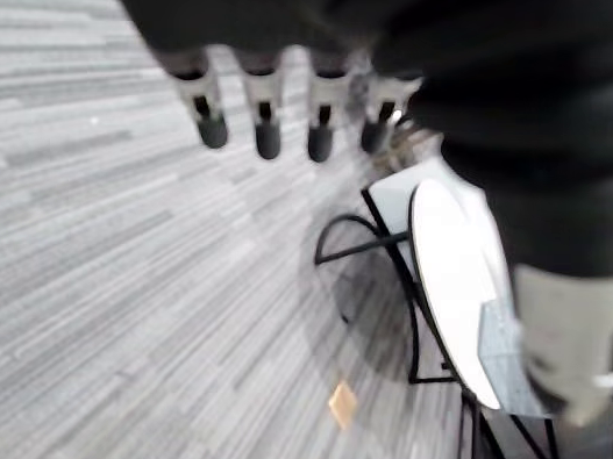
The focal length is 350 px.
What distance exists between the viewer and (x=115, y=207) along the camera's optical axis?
2.077 ft

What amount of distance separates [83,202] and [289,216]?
531mm

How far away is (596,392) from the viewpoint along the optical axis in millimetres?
163

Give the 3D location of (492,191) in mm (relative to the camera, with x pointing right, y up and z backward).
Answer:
(47, 10, -90)

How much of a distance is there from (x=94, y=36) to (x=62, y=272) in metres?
0.48

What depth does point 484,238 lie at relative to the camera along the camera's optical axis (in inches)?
54.19

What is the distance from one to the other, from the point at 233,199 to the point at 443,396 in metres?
1.21

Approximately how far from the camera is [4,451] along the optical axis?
1.375 ft

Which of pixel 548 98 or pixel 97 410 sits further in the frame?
pixel 97 410

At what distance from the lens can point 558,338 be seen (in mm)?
137

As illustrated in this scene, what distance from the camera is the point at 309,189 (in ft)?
3.71

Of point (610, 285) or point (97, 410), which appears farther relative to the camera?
point (97, 410)

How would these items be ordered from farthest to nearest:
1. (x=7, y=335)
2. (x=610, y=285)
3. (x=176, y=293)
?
(x=176, y=293), (x=7, y=335), (x=610, y=285)

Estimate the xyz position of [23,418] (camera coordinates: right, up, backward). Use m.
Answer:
(-0.365, -0.245, -0.444)

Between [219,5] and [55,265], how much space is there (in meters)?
0.59

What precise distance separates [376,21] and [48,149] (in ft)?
2.23

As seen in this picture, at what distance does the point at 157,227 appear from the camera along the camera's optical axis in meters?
0.69

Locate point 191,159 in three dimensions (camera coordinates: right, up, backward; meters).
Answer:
(-0.263, 0.159, -0.803)

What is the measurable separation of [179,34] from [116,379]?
23.73 inches

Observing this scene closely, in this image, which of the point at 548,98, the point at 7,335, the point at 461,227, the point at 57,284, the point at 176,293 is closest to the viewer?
the point at 548,98

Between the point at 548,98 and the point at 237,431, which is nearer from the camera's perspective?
the point at 548,98

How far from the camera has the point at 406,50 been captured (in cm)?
6.6

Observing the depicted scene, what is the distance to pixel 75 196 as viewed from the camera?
584 mm
